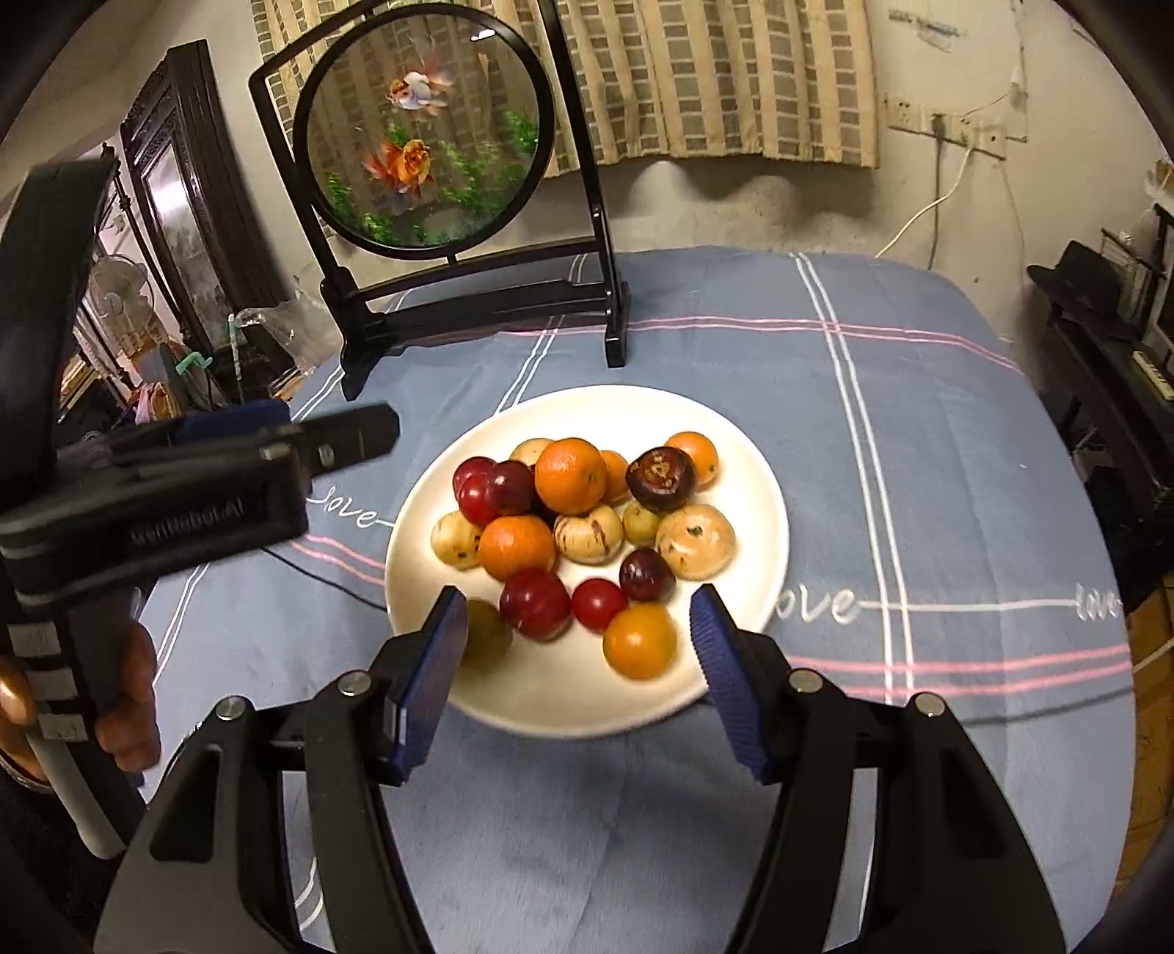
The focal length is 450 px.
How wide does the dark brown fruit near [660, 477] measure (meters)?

The real-world width of the dark brown fruit near [660, 477] is close to 0.039 meters.

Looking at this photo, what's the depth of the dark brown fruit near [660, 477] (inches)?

Looking through the camera, the dark brown fruit near [660, 477] is about 10.0 inches away.

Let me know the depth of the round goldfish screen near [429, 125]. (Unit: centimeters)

The round goldfish screen near [429, 125] has a depth from the camera of 32.2 centimeters.

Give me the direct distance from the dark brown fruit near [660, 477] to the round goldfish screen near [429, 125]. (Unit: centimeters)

Between the dark brown fruit near [660, 477] and the round goldfish screen near [429, 125], the distance is 40.2 centimeters.

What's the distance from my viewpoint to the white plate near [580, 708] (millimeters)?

In camera coordinates, the white plate near [580, 708] has a depth of 213 millimeters.

